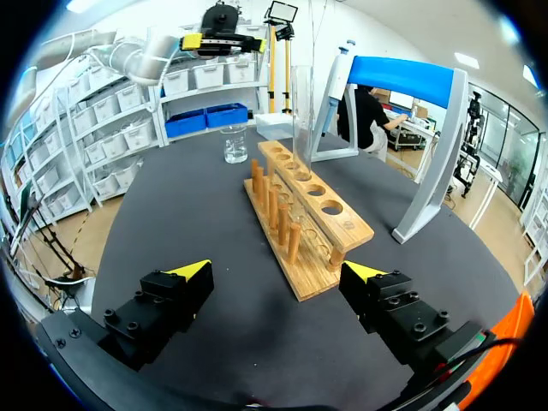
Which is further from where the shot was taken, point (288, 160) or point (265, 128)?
point (265, 128)

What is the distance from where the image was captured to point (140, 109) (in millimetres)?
1209

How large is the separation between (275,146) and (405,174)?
2.44m

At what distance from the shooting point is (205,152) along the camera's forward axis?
0.51 meters

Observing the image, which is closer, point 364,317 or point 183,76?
point 364,317

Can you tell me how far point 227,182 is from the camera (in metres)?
0.36

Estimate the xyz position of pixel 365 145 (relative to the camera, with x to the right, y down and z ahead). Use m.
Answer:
(0.810, -0.507, 1.482)

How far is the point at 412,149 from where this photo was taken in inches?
111.30

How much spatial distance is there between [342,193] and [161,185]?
1.319ft

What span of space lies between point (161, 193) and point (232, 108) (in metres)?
1.89

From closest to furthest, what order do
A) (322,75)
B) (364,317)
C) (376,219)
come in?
(364,317) < (376,219) < (322,75)

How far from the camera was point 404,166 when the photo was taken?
1831mm

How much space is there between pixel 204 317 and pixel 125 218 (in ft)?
0.90

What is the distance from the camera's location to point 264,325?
0.15m

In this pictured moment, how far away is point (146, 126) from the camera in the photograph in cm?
129.3

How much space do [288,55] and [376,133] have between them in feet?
4.13

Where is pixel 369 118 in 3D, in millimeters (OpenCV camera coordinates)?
(788, -698, 1297)

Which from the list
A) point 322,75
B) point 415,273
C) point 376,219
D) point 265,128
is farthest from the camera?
point 322,75

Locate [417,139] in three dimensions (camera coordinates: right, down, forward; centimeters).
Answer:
(283.4, -123.1, 270.0)

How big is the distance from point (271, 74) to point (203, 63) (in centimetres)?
83.9

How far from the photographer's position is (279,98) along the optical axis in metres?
2.13

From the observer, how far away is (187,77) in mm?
1288

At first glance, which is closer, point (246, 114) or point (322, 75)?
point (246, 114)
